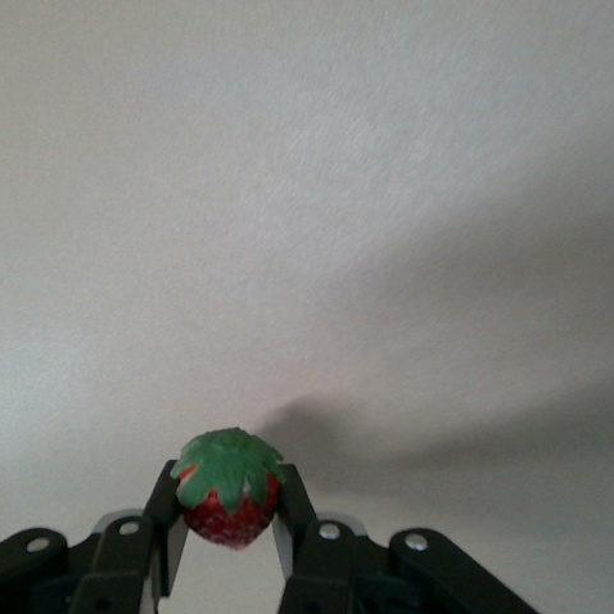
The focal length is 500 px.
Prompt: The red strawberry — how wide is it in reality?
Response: I'd say 3.1 cm.

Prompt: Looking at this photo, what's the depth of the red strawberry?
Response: About 13.4 cm.

